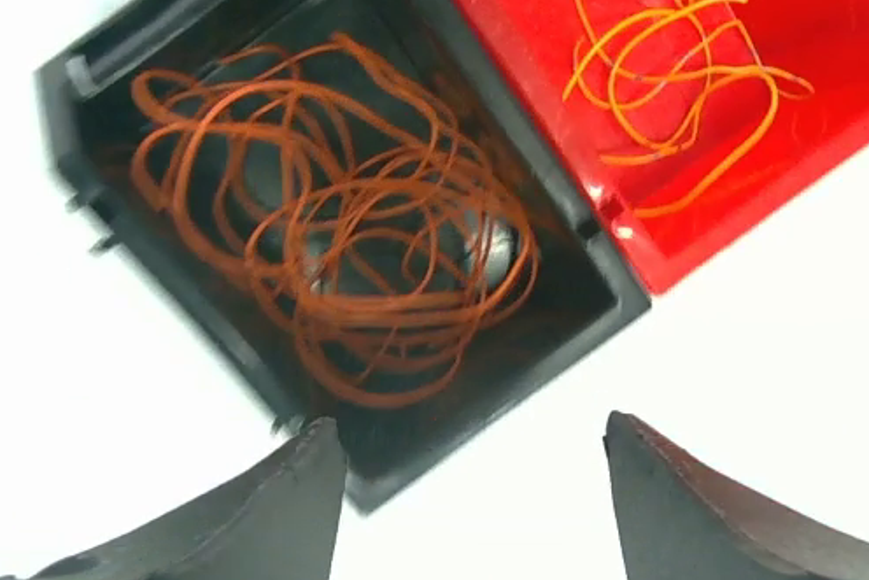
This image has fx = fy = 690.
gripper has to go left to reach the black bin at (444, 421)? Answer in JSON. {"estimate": true}
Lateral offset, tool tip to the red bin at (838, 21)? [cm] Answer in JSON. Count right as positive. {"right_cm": 12.2}
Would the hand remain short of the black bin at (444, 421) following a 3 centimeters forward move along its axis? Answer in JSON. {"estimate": true}
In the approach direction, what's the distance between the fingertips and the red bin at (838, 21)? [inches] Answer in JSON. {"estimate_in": 5.9}
